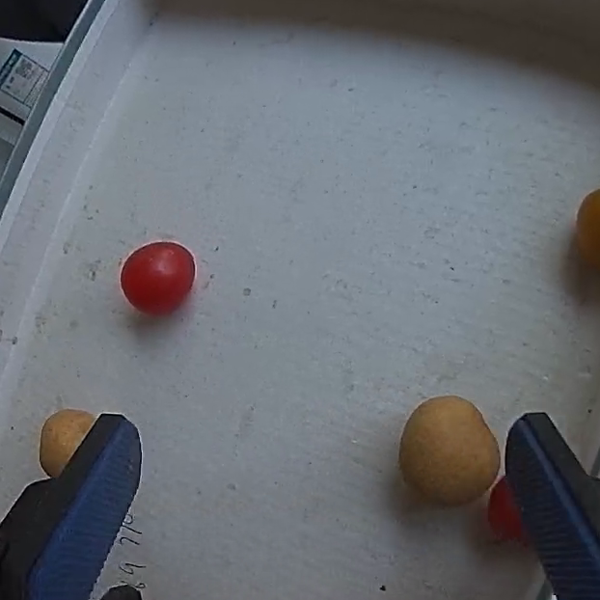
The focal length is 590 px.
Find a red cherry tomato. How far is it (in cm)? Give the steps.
Location: (161, 270)
Edges: (157, 242), (157, 313)
Size in the image = 313 − 242 = 71 px
Actual size ≈ 2.2 cm
Distance = focal length × actual size ÷ size in the image = 590 × 2.2 ÷ 71 = 18.3 cm
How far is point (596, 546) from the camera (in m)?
0.071
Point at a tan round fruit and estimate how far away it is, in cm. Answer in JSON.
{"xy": [450, 457], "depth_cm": 13.4}
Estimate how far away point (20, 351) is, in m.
0.213
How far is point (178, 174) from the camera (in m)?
0.205
